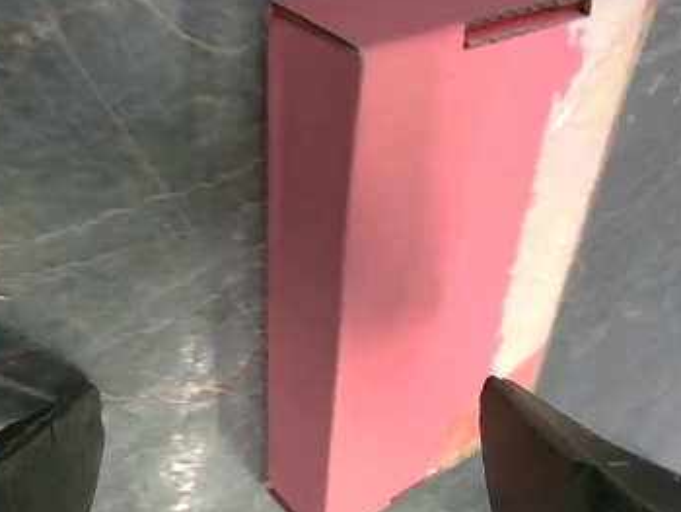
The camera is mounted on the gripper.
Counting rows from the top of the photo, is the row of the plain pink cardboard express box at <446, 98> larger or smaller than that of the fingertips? smaller
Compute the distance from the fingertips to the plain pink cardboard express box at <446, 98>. 6.4 centimetres
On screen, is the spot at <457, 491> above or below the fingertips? below
